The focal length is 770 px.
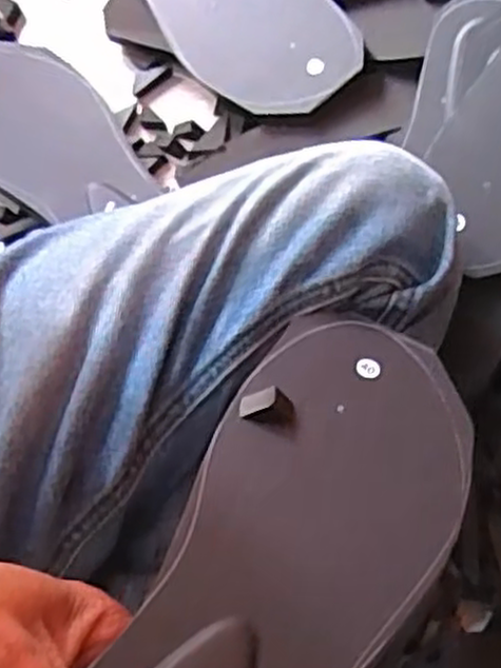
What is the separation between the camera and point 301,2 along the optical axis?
56.0 cm

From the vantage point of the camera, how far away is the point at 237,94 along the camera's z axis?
54.5cm

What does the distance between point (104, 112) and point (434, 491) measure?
0.405 m

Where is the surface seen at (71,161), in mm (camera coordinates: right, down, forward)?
(-118, -114, 554)

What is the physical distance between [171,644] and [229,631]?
0.019 m

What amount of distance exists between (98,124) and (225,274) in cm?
26.0

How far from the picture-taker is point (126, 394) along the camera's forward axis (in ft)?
1.176

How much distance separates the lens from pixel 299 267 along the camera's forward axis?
0.355 m

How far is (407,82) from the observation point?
21.06 inches

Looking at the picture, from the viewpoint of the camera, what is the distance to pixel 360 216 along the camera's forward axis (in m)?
0.357

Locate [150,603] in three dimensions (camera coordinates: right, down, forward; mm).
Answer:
(-32, 90, 252)

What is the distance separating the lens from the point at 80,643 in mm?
239

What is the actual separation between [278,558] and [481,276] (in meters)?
0.240

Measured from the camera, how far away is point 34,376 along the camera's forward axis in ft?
1.207

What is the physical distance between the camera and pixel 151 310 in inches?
14.43

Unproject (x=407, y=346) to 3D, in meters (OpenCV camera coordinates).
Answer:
(0.073, 0.006, 0.347)
